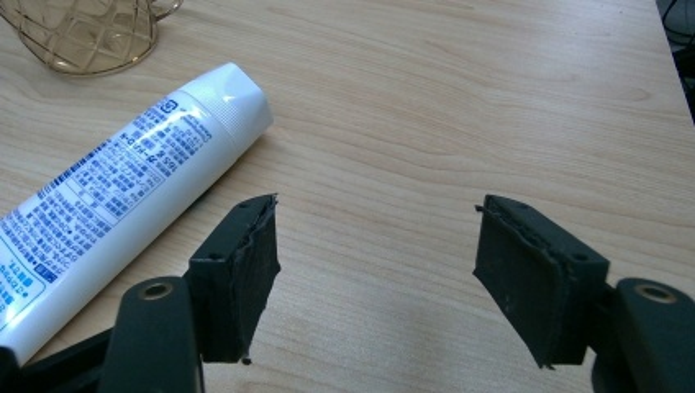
Find the real distance, not the image one, between point x=571, y=192 and point x=231, y=176.
A: 163 mm
B: 102 mm
C: 64 mm
A: 163 mm
What's the distance from my viewpoint to point x=638, y=54?
A: 355 mm
B: 238 mm
B: 238 mm
Distance of point x=241, y=144 from the lens?
A: 156 mm
B: 295 mm
C: 556 mm
A: 156 mm
Please compare point x=312, y=85 and point x=536, y=174 and say which is nearer to the camera.
A: point x=312, y=85
B: point x=536, y=174
B: point x=536, y=174
